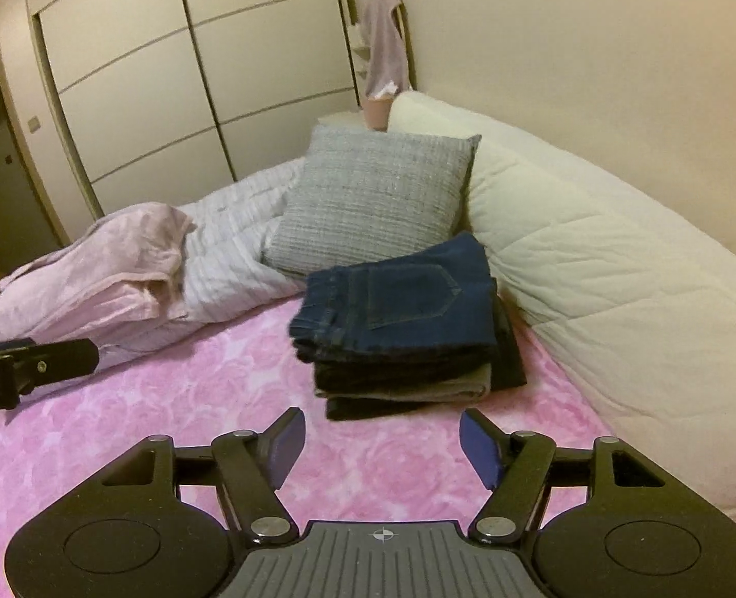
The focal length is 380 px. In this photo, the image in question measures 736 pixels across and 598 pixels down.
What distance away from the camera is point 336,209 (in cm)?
78.6

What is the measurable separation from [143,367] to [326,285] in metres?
0.563

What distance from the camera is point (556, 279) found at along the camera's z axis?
0.568m

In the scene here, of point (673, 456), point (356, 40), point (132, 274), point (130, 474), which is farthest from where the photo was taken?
point (356, 40)

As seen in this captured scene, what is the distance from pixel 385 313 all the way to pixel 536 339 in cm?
30.6

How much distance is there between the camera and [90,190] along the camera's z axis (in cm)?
172.5

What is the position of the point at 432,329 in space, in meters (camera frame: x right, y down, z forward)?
(0.089, 0.041, 0.523)

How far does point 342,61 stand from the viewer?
1917 mm

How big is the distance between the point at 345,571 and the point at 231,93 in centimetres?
225.5

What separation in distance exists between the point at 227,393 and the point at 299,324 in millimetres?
291

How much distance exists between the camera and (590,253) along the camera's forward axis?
0.498 m

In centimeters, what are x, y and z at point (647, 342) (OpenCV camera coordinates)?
(36.0, 5.1, 39.4)

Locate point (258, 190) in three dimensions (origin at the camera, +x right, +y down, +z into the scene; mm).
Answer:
(-370, -368, 1210)

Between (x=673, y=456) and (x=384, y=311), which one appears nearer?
(x=673, y=456)

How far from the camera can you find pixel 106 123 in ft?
5.202

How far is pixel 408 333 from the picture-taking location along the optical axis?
525 millimetres

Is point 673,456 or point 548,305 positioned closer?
point 673,456

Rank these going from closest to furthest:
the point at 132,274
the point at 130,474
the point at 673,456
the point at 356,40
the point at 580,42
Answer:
the point at 130,474
the point at 673,456
the point at 580,42
the point at 132,274
the point at 356,40

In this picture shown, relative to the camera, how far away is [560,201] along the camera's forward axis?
57.2 centimetres

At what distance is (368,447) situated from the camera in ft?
1.915

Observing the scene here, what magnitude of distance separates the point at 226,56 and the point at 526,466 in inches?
88.88

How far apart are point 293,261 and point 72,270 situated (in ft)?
1.893
